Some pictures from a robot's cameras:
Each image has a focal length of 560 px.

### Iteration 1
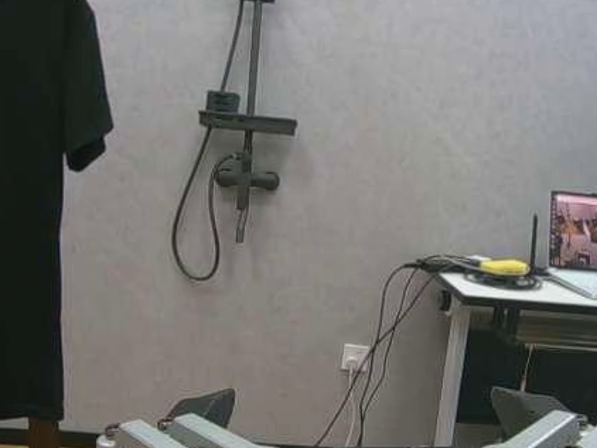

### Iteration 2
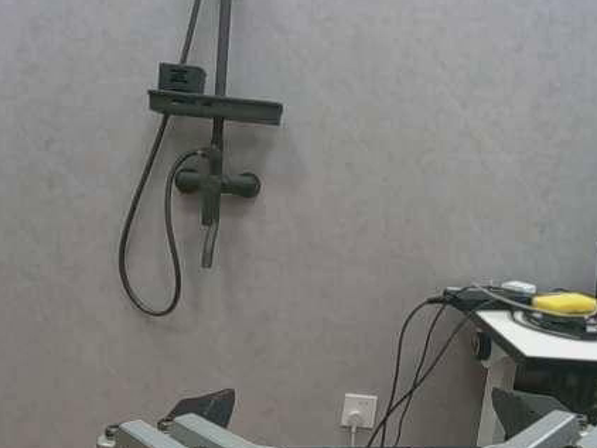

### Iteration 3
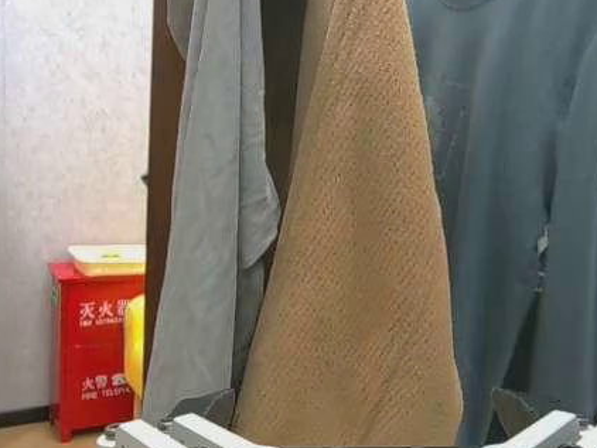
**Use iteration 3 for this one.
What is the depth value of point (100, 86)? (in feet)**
6.3 ft

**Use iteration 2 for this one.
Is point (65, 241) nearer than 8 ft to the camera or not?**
yes

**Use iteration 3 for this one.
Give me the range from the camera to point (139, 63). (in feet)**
6.6 ft

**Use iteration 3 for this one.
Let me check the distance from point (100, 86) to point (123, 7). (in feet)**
0.9 ft

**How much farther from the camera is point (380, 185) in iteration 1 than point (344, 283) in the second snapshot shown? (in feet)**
1.3 ft

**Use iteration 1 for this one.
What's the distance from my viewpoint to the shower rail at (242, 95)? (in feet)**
5.7 ft

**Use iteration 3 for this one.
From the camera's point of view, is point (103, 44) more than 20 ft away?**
no

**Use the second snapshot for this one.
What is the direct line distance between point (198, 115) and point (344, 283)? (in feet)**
1.7 ft

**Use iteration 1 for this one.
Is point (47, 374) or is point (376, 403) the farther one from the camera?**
point (376, 403)

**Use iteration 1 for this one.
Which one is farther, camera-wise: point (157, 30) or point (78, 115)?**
point (157, 30)

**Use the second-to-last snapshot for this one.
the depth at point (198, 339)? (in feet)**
4.5 ft

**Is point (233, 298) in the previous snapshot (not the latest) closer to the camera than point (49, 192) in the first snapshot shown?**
no

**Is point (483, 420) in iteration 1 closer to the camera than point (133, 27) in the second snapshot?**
no

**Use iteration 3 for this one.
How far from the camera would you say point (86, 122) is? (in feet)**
6.3 ft

